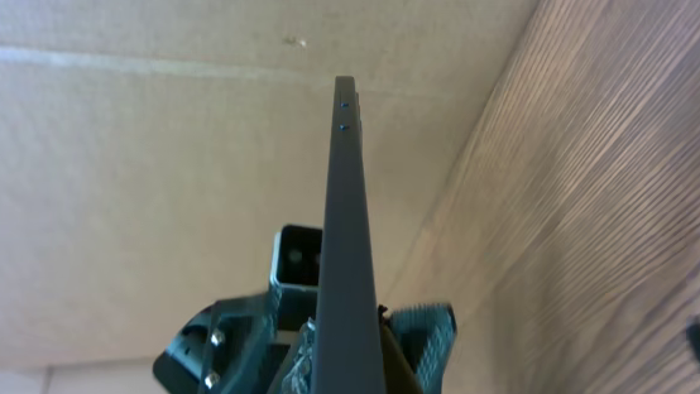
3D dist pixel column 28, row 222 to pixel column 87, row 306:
210 mm
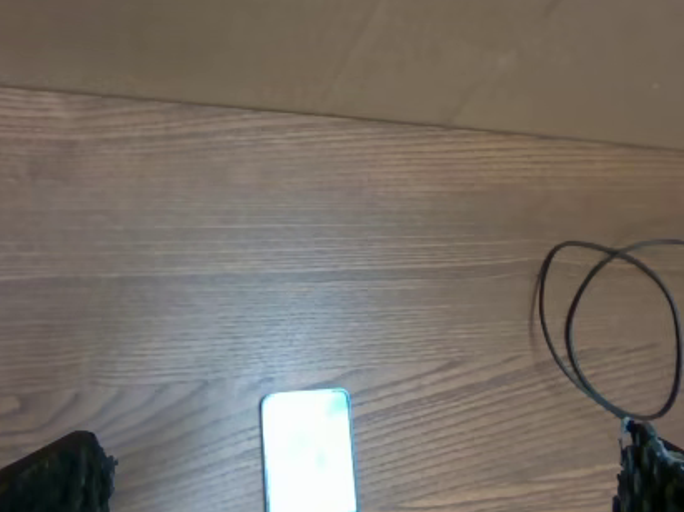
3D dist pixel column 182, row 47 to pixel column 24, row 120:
149 mm
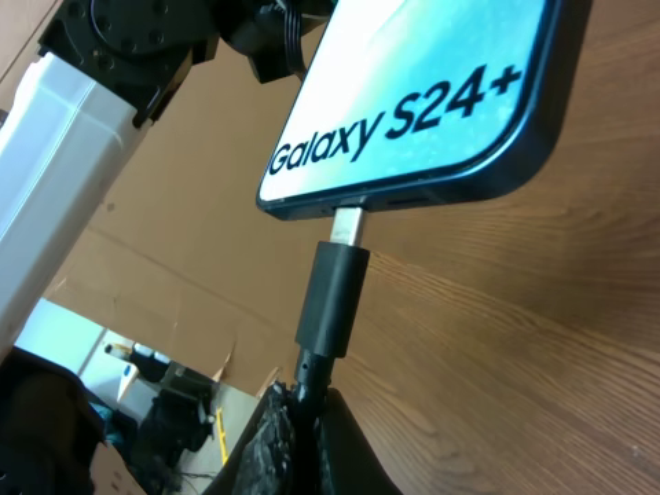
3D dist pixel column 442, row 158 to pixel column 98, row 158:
206 mm
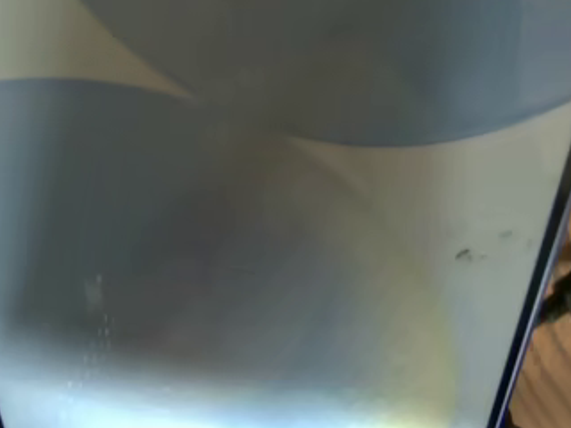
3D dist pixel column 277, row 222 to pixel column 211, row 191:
9 mm
